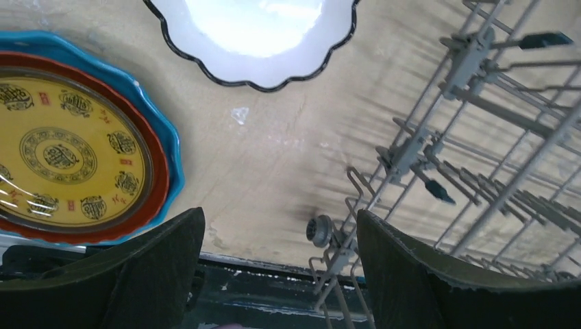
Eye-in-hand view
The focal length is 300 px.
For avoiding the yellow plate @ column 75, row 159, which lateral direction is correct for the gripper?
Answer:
right
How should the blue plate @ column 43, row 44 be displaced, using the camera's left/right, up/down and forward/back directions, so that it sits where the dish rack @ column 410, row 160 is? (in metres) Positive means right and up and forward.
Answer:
(0.255, -0.077, 0.028)
